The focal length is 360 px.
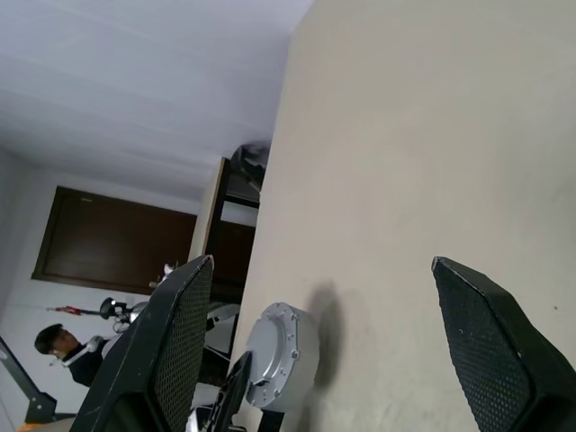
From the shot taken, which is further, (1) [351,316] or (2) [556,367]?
(1) [351,316]

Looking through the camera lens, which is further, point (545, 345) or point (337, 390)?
point (337, 390)

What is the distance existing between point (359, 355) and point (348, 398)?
0.031 m

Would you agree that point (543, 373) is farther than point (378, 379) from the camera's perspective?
No

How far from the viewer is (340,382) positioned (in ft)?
0.843

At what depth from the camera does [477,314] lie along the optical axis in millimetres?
78

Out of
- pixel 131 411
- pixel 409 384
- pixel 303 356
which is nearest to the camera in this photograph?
pixel 131 411

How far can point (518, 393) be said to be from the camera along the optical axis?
2.53 inches

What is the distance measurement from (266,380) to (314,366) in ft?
0.127

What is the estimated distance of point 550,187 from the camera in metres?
0.145

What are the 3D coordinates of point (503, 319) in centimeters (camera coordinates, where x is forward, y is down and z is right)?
(7.1, 2.1, 4.4)

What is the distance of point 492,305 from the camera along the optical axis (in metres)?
0.074

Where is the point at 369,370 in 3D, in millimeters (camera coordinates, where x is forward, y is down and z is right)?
(231, 100, 56)

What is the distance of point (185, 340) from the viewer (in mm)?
77

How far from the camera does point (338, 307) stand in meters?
0.282

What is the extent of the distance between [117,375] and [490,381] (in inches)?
2.87

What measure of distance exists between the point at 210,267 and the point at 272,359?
0.199 m

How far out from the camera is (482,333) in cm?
7.6

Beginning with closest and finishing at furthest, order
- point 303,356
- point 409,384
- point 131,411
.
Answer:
1. point 131,411
2. point 409,384
3. point 303,356

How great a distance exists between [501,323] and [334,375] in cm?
21.8

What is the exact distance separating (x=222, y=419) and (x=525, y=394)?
0.265 metres

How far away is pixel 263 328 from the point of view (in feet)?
1.011

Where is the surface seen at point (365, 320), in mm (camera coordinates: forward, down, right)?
(246, 72, 57)
